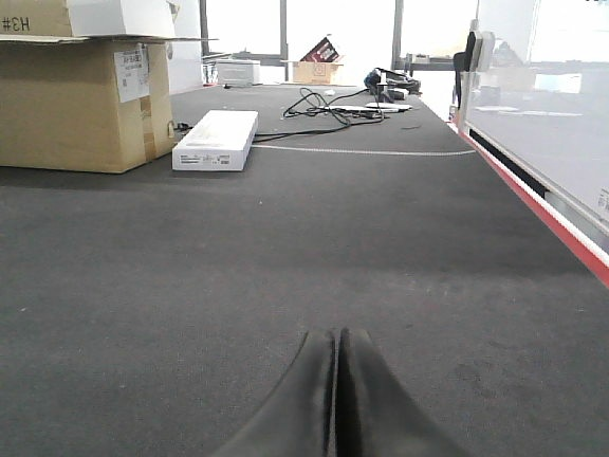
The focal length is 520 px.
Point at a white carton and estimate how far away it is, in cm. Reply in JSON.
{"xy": [217, 145], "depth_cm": 107.6}
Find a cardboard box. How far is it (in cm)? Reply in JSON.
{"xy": [88, 106], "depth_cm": 95.5}
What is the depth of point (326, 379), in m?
0.09
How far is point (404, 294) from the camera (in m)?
0.56
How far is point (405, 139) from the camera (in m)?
1.47
